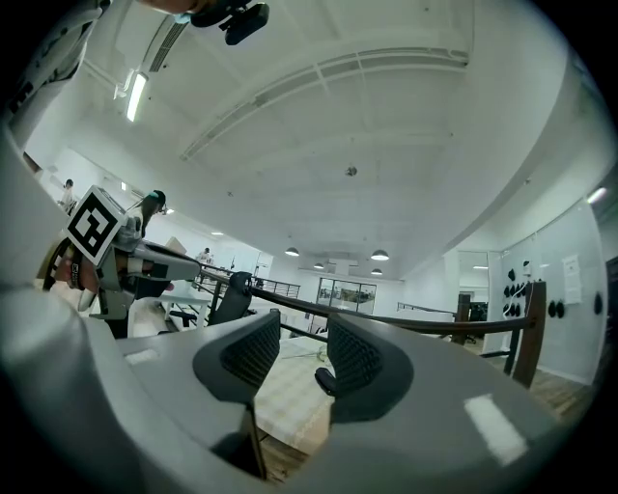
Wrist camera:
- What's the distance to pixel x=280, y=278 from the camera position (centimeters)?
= 648.0
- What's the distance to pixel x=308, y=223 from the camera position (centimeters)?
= 490.4
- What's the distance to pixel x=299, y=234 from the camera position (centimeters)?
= 575.4
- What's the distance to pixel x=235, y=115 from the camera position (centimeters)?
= 185.8
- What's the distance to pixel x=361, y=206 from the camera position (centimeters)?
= 368.2
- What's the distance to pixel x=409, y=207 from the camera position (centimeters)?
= 320.8
